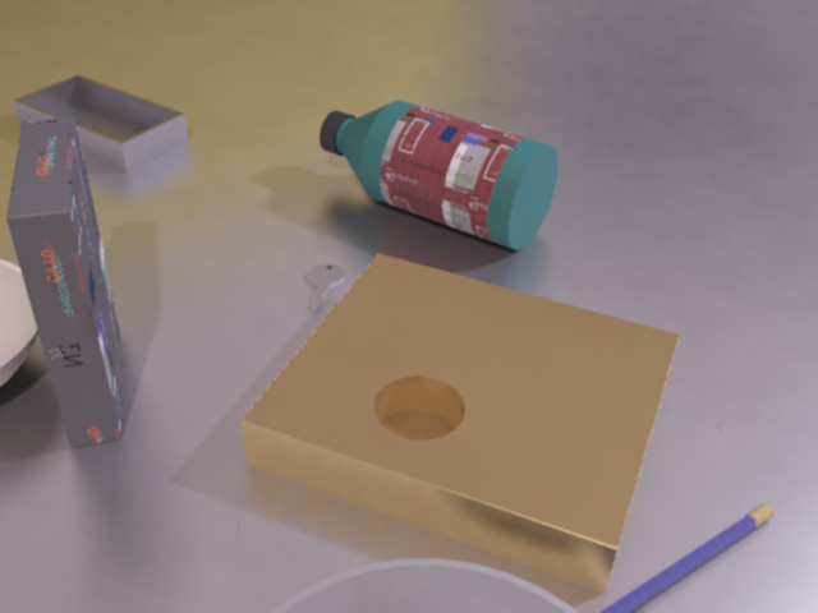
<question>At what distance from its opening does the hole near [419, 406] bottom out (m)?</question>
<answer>0.023</answer>
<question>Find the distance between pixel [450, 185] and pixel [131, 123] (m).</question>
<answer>0.293</answer>
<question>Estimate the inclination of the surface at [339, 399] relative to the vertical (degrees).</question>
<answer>90</answer>
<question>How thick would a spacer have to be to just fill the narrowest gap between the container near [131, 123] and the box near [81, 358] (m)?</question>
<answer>0.184</answer>
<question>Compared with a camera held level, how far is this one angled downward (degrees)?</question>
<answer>37</answer>
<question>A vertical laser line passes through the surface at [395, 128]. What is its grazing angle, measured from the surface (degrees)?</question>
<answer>57</answer>
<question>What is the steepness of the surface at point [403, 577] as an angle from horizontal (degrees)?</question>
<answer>83</answer>
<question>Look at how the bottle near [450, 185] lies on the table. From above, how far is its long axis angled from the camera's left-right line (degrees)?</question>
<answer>33</answer>
